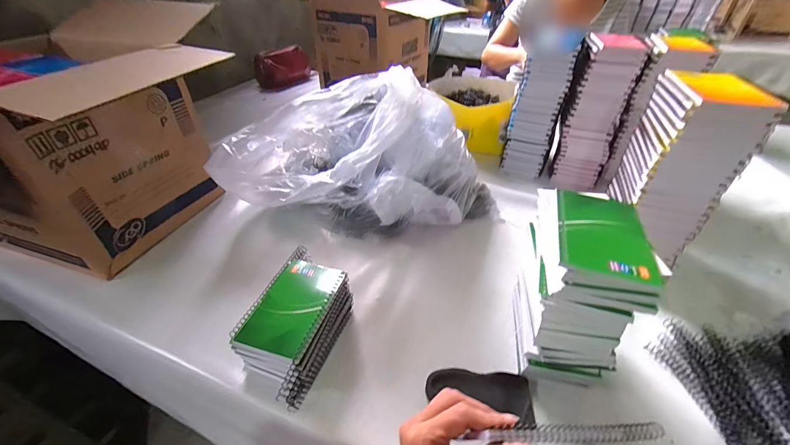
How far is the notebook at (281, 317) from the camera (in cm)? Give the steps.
Edge pixels: (314, 263), (263, 353)
Physical span: about 12.6 cm
Span in the image = sqrt((314 - 263)^2 + (353 - 263)^2) = 103 px
Focal length: about 340 px
Distance from the camera = focal length * physical span / span in the image = 340 * 12.6 / 103 = 41.6 cm
